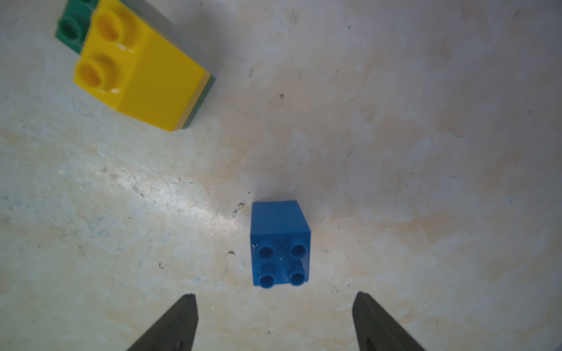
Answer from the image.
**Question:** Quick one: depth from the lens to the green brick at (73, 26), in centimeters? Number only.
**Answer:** 8.8

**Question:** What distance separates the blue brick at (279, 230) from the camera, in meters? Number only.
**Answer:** 0.100

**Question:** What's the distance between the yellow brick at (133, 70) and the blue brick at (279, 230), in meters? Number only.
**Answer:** 0.088

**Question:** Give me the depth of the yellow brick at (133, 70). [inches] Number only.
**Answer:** 3.0

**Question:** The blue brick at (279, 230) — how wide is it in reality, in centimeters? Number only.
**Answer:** 3.0

